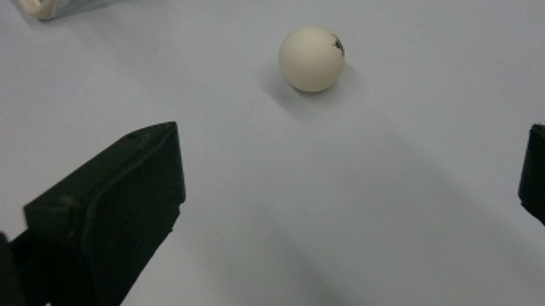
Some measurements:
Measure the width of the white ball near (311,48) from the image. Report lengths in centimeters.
3.7 centimeters

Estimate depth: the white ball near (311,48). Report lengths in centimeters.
19.6 centimeters

